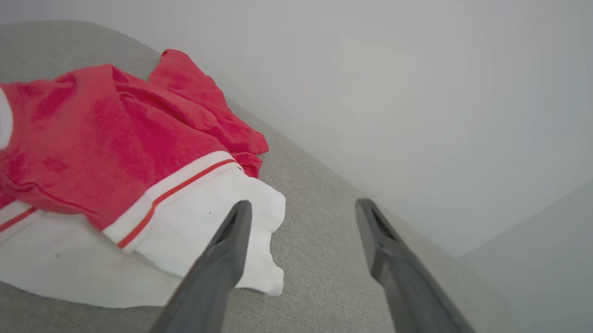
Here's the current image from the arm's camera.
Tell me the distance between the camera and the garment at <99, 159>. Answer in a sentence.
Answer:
It's roughly 15.1 centimetres from the lens.
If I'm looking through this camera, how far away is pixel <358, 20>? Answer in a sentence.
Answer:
I'd estimate 48.2 centimetres.
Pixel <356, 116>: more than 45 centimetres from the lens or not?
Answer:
Yes.
